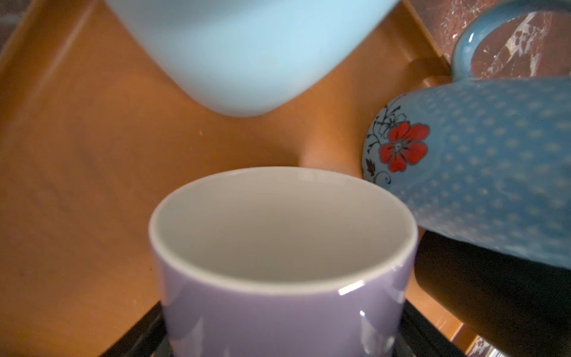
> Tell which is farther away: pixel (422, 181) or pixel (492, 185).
pixel (422, 181)
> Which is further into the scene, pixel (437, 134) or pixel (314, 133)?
pixel (314, 133)
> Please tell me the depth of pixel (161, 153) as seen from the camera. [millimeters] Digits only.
103
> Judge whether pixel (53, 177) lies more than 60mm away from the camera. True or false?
True
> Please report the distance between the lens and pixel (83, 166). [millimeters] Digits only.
95
